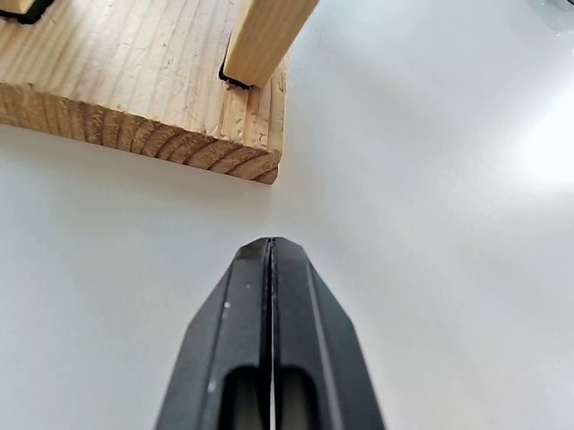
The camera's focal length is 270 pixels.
- Looking at this photo, what's the depth of the point at column 101, row 123, in metres? Leave out the unit.
= 0.098
- Looking at this photo, what's the depth of the point at column 303, row 210, in metres? Leave out the unit.
= 0.122
- Looking at this photo, what's the depth of the point at column 183, row 348, in metres? Leave out the unit.
= 0.061
- Looking at this photo, what's the depth of the point at column 263, row 133, in metres? Leave out the unit.
= 0.108
- Looking at this photo, what's the depth of the point at column 64, row 144, in metres? Leave out the unit.
= 0.102
- Looking at this photo, what's the depth of the point at column 175, row 157, in metres? Leave out the unit.
= 0.110
